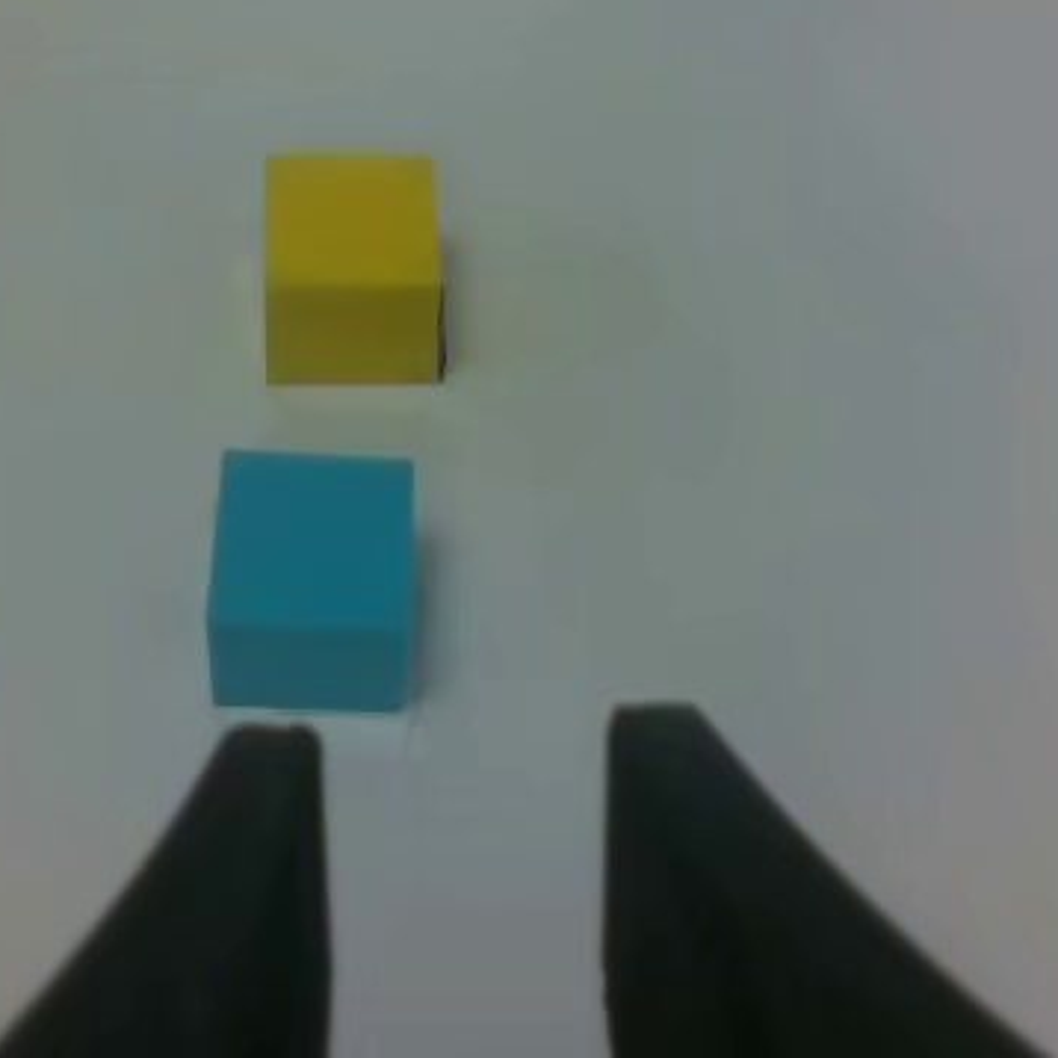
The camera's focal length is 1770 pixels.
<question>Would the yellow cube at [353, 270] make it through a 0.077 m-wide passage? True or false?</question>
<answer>true</answer>
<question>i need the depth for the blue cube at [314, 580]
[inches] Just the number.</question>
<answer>14.2</answer>
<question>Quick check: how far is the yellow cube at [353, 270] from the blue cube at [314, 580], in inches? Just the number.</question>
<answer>3.2</answer>
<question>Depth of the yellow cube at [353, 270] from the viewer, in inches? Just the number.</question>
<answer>16.0</answer>
